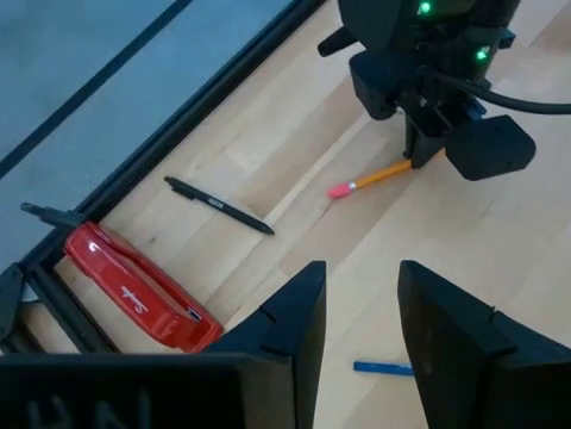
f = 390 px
Prompt: If someone pokes the left side of the black pen at pixel (219, 206) from the camera's perspective, does it slide farther or closer with respect to the blue stick at pixel (383, 368)?
Response: Closer

Prompt: If someone meant to list the blue stick at pixel (383, 368) and the black pen at pixel (219, 206) from left to right but mistakenly went right to left, which would they name first, the blue stick at pixel (383, 368) or the black pen at pixel (219, 206)?
Response: The blue stick

